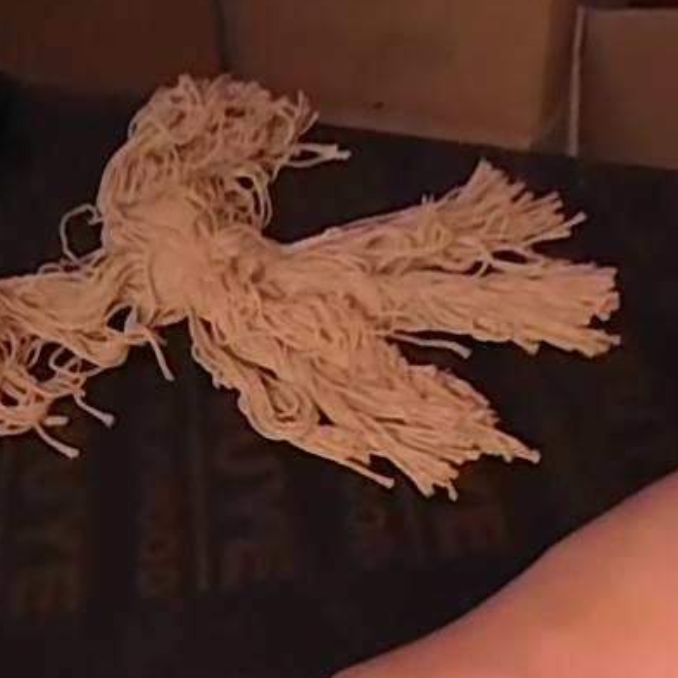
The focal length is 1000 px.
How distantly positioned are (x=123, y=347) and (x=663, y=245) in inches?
10.29

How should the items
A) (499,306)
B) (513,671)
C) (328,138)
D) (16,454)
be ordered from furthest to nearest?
1. (328,138)
2. (499,306)
3. (16,454)
4. (513,671)

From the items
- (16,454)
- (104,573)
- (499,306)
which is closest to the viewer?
(104,573)

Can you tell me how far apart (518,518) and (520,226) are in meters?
0.191

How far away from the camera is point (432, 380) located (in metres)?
0.422

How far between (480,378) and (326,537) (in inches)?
4.14

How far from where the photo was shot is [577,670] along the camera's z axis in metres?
0.273

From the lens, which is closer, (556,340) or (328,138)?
(556,340)

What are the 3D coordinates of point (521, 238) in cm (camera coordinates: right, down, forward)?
(9.1, -4.9, 51.7)

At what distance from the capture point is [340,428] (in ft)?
1.367

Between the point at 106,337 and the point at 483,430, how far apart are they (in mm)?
184

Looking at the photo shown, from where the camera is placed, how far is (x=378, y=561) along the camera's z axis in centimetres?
37.4

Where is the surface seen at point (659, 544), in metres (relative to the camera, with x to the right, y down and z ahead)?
(0.094, 0.060, 0.297)

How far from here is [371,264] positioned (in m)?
0.490

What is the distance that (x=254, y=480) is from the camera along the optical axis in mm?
403

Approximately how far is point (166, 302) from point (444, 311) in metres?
0.133

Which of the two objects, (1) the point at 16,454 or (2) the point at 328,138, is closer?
(1) the point at 16,454

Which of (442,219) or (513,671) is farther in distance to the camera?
(442,219)

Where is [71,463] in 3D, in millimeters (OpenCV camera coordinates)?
(-114, 53, 418)

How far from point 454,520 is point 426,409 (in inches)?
2.04

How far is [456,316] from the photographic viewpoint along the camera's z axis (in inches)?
18.36

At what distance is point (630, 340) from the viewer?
0.462 m

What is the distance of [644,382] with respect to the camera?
1.473 feet
